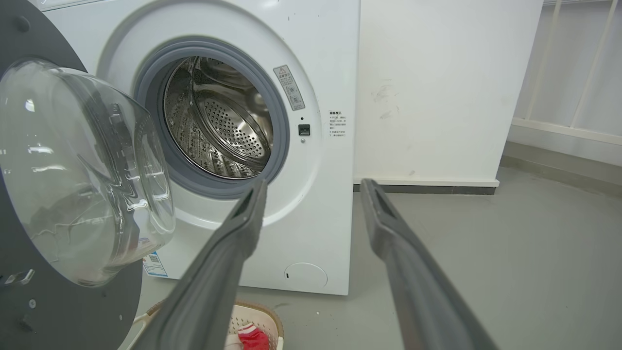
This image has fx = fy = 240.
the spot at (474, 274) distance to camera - 71.7 centimetres
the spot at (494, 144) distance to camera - 99.6 centimetres
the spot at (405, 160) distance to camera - 107.6 centimetres
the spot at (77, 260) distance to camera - 22.2 centimetres
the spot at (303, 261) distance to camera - 61.0 centimetres
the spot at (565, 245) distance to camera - 78.0 centimetres
